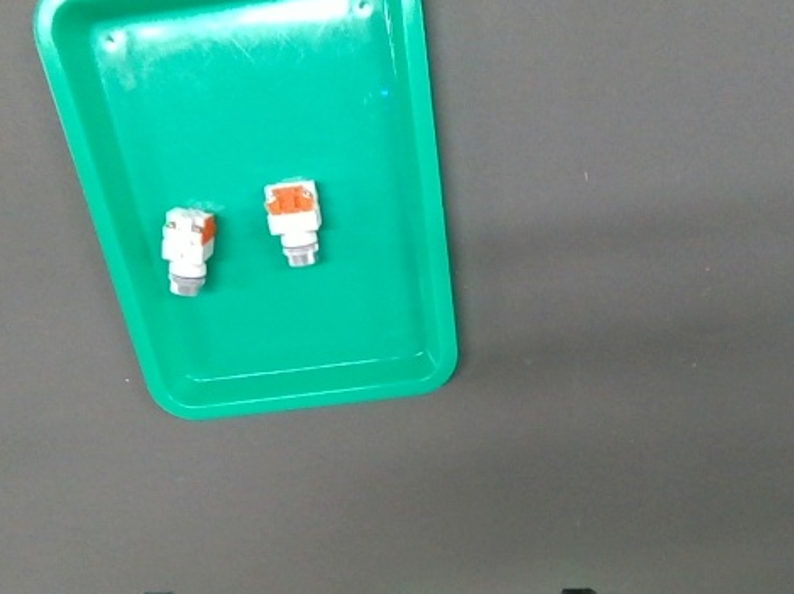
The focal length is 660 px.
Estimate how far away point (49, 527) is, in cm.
64.9
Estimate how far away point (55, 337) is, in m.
0.56
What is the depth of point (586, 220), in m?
0.52
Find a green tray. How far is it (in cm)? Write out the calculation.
Position in the image: (207, 90)
Edge pixels: (88, 203), (438, 164)
Size in pixels = √((438 − 88)² + (203 − 164)²) = 352 px
Actual size ≈ 26.5 cm
Distance from the camera = focal length × actual size ÷ size in pixels = 660 × 26.5 ÷ 352 = 49.7 cm
